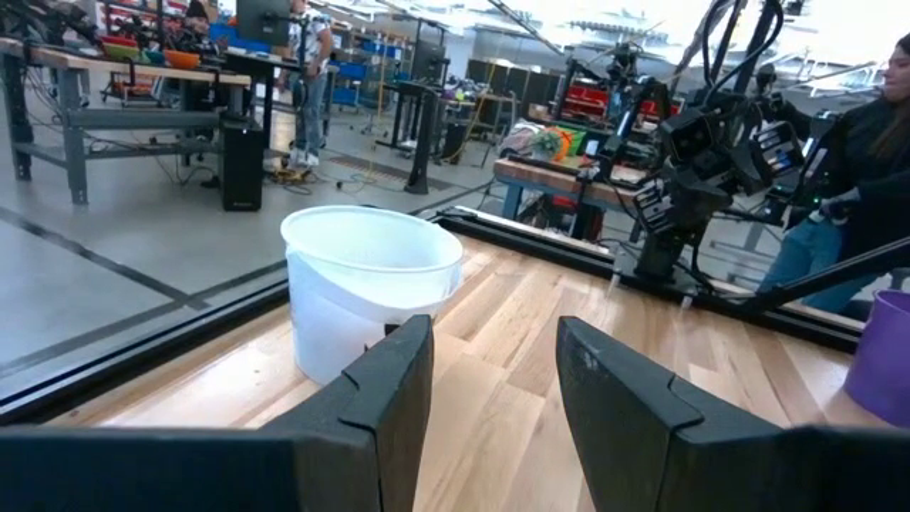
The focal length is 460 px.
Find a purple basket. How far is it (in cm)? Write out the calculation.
Pixel: (876, 384)
Endpoints: (877, 293), (877, 414)
Span in pixels = 414 - 293 = 121 px
Real span ~ 13.0 cm
Distance from the camera = focal length * real span / span in pixels = 460 * 13.0 / 121 = 49.4 cm
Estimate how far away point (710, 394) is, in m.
0.069
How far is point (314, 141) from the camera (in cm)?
445.0
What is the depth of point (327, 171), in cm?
477.4
